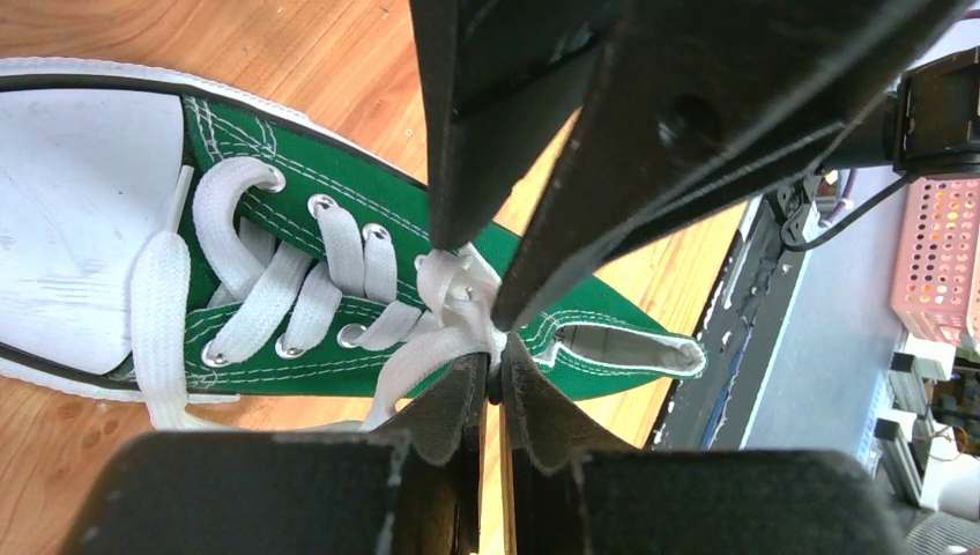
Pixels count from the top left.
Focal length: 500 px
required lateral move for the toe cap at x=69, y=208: left
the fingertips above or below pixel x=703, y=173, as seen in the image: below
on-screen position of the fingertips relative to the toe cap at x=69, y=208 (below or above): below
